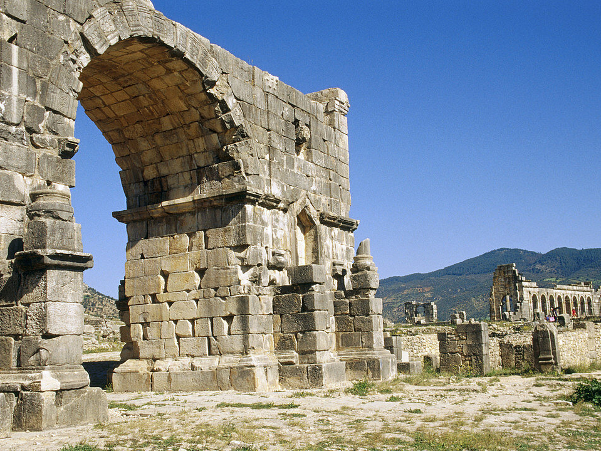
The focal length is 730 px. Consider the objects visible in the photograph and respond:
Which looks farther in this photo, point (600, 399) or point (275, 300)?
point (275, 300)

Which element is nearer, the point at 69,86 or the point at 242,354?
the point at 69,86

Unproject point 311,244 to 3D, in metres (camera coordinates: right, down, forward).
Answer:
(0.21, 0.35, 13.68)

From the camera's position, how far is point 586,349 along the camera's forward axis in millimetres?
22254

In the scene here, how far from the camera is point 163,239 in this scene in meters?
12.9

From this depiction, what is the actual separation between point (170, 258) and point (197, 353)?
69.5 inches

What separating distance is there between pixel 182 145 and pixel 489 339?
10839 millimetres

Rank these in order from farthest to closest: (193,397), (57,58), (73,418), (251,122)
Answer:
1. (251,122)
2. (193,397)
3. (57,58)
4. (73,418)

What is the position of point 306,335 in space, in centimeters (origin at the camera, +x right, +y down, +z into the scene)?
(10, 182, 1205)

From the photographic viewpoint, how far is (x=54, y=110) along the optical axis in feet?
29.4

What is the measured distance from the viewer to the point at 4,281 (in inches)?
312

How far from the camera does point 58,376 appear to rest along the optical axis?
7.57m

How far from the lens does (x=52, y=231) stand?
7.78 m

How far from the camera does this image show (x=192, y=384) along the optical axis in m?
11.8

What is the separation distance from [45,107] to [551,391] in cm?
879

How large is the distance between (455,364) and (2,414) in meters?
12.3

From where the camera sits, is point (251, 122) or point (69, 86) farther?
point (251, 122)

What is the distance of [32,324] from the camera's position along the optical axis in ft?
25.1

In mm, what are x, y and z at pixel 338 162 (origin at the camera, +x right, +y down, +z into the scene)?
(797, -1307, 15140)

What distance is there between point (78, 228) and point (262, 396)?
160 inches

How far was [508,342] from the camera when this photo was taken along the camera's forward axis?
19337 millimetres

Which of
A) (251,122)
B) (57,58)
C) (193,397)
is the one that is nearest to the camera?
(57,58)

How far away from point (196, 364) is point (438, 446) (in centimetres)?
602
